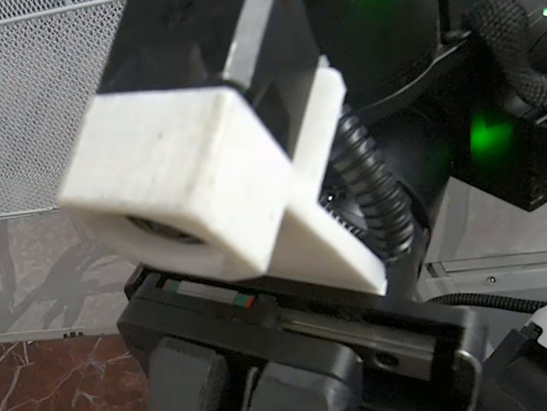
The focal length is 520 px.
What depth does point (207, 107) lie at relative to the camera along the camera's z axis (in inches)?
3.32

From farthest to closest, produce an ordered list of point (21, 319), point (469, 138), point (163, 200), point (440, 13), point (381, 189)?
1. point (21, 319)
2. point (469, 138)
3. point (440, 13)
4. point (381, 189)
5. point (163, 200)

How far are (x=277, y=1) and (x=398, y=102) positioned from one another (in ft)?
0.326

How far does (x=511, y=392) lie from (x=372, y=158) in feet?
1.037

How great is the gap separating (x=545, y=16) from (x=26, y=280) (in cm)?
64.0

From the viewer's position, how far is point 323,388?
0.129 metres

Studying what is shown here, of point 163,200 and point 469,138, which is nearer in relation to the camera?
point 163,200

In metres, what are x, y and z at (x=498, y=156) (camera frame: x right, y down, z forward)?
(0.074, -0.013, 0.217)

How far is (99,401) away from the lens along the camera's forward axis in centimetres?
54.5

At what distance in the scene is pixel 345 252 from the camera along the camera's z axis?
0.123m

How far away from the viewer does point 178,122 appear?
0.085 m

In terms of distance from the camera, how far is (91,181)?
0.086m

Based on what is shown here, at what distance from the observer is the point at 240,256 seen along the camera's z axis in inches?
3.52

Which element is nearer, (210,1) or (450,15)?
(210,1)

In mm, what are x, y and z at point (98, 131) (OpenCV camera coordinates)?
(-30, -12, 90)

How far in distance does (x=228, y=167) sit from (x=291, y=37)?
0.092ft

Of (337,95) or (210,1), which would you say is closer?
(210,1)

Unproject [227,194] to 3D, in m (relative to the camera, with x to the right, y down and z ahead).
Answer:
(-0.008, -0.001, 0.084)

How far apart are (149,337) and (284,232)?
0.064 meters

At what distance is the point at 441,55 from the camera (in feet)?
0.641

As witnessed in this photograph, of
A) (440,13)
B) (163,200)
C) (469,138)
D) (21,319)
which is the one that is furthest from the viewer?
(21,319)

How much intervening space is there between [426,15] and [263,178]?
10.7 centimetres

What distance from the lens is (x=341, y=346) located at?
5.44 inches
